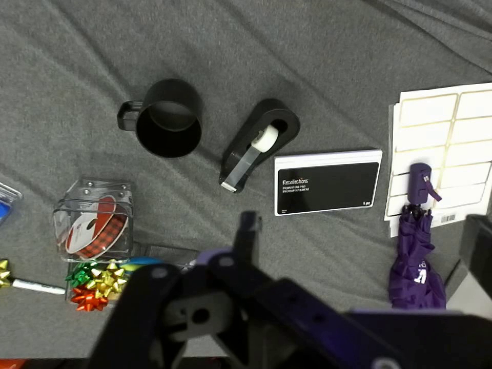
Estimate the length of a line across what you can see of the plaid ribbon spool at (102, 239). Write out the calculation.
Actual size ≈ 8.6 cm
Endpoints: (84, 258), (126, 217)
Apparent size = √((126 − 84)² + (258 − 217)²) = 59 px
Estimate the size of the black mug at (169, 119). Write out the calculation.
Actual size ≈ 10.3 cm
Endpoints: (138, 139), (200, 100)
Apparent size = √((200 − 138)² + (139 − 100)²) = 73 px
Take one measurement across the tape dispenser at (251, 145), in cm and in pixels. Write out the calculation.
Actual size ≈ 16.2 cm
Endpoints: (219, 178), (288, 108)
Apparent size = √((288 − 219)² + (178 − 108)²) = 98 px
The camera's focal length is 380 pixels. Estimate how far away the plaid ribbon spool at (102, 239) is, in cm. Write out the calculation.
Depth = focal length × actual size ÷ apparent size = 380 × 8.6 ÷ 59 = 55.4 cm
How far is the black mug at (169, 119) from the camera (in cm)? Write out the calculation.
Depth = focal length × actual size ÷ apparent size = 380 × 10.3 ÷ 73 = 53.6 cm
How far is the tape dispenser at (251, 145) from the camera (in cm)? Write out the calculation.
Depth = focal length × actual size ÷ apparent size = 380 × 16.2 ÷ 98 = 62.8 cm
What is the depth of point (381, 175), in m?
0.717
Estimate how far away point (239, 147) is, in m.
0.594
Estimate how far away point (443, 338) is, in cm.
8.8
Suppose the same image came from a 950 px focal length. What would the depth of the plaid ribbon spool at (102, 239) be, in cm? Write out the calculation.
Depth = focal length × actual size ÷ apparent size = 950 × 8.6 ÷ 59 = 138.5 cm
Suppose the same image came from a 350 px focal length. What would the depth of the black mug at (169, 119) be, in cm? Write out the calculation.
Depth = focal length × actual size ÷ apparent size = 350 × 10.3 ÷ 73 = 49.4 cm
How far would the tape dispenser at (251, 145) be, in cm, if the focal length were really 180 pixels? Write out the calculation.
Depth = focal length × actual size ÷ apparent size = 180 × 16.2 ÷ 98 = 29.8 cm
